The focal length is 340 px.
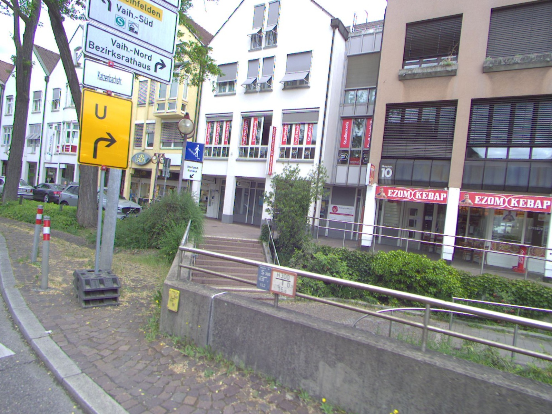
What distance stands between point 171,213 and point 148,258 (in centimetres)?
134

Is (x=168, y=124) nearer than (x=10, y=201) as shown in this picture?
No

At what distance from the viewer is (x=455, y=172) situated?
13246mm

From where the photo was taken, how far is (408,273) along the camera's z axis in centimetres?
1112

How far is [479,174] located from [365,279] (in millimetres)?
5857

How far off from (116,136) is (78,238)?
523 cm

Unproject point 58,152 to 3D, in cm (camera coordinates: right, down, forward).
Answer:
(-2148, -515, 3441)

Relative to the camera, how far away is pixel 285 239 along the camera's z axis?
45.4 feet

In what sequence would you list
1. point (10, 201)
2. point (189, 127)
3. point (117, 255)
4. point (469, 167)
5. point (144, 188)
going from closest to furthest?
1. point (117, 255)
2. point (189, 127)
3. point (469, 167)
4. point (10, 201)
5. point (144, 188)

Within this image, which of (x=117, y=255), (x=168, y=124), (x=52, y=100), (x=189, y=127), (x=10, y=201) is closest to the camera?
(x=117, y=255)

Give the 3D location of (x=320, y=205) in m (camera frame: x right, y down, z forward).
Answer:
(2.54, -0.10, 19.21)

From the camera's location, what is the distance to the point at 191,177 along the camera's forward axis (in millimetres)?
13752

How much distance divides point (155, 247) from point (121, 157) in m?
3.91

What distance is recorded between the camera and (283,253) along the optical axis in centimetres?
1417

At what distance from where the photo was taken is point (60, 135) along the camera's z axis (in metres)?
34.0

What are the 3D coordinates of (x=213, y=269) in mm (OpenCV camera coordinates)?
(-2364, 2296, 12871)

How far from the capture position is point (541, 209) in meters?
11.7

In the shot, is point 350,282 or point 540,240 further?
point 540,240

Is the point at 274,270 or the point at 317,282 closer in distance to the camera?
the point at 317,282

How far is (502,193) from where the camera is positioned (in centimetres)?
1340

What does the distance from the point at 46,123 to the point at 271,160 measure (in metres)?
28.2

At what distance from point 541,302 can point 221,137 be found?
2174cm

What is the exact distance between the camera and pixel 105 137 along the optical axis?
4437 mm
